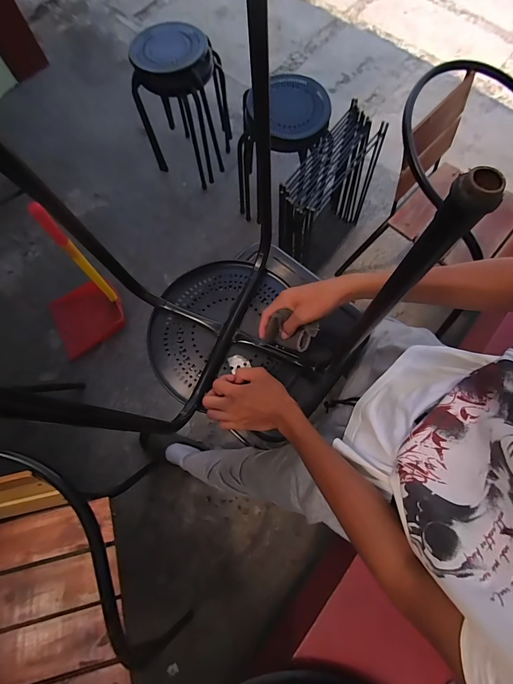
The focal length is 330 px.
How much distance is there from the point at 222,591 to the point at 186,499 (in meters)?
0.303

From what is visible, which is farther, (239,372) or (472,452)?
(239,372)

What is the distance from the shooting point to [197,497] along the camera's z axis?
1.200 m

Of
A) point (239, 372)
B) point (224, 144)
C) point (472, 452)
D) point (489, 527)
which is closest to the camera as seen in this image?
point (489, 527)

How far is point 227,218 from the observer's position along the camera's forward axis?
155.3 cm

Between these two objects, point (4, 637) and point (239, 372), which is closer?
point (239, 372)

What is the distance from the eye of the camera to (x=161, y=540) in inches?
43.90

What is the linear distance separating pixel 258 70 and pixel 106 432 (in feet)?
4.095

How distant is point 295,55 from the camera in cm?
210.2

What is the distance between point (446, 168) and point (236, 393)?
1150mm

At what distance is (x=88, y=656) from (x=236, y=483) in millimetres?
461

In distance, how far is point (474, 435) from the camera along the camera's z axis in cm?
34.0

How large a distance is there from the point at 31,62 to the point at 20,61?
49 millimetres

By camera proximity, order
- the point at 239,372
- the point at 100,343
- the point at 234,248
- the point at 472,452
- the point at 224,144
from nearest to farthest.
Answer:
the point at 472,452 < the point at 239,372 < the point at 100,343 < the point at 234,248 < the point at 224,144

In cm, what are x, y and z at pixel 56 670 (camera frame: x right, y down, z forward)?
(-42.1, 69.3, 70.7)

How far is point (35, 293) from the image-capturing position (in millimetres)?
1480

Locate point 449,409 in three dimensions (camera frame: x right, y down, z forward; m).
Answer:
(0.224, 0.078, 0.374)

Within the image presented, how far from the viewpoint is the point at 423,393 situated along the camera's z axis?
445 millimetres

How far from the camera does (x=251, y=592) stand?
1.086 m

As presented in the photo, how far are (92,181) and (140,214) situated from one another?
0.972 ft

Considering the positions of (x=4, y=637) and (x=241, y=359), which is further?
(x=4, y=637)

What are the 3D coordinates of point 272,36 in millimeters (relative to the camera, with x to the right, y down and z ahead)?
(101, -1968, 2067)

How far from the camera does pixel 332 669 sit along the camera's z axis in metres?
0.489
